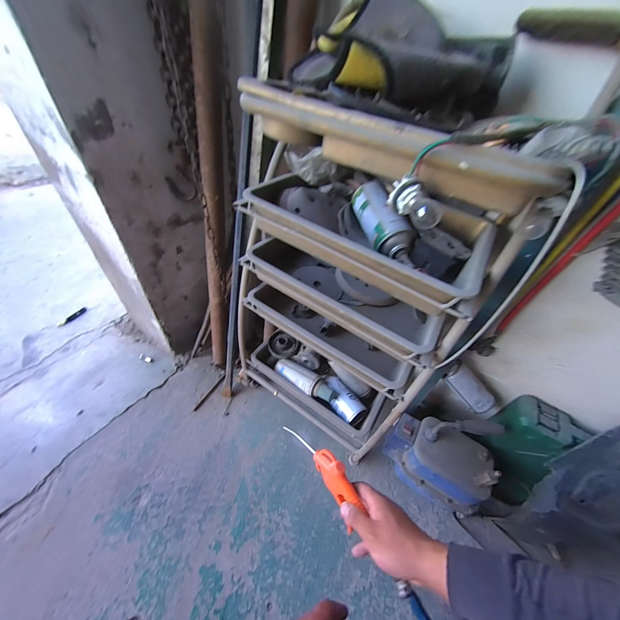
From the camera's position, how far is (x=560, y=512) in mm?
543

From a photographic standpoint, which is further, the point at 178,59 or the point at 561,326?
the point at 561,326

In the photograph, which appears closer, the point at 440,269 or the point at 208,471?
the point at 440,269

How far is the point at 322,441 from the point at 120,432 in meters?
0.568

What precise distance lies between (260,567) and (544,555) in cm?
68.7

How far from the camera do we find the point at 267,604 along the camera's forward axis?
53.7cm

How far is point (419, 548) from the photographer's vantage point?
32.2cm

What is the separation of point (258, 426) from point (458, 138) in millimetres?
795

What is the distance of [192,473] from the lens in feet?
2.238

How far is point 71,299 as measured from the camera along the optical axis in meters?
1.096

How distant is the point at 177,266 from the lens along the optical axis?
2.384ft

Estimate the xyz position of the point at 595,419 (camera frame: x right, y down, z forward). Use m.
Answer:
(0.616, 0.237, 0.563)

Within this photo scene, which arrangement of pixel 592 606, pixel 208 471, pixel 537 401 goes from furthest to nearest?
pixel 208 471 > pixel 537 401 > pixel 592 606

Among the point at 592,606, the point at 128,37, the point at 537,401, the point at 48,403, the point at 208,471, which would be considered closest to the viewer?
the point at 592,606

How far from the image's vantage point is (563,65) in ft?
1.101

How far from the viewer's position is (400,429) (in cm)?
65.3

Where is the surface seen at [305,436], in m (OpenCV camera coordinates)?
(-0.014, 0.377, 0.779)

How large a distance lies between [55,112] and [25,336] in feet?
2.893

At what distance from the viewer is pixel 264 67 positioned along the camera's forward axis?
47.7 centimetres

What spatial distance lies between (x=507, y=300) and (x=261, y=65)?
56.3cm

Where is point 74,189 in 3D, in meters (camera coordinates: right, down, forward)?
(-0.508, -0.261, 0.564)

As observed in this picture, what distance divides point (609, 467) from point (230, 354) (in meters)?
0.869

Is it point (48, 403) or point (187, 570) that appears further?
point (48, 403)
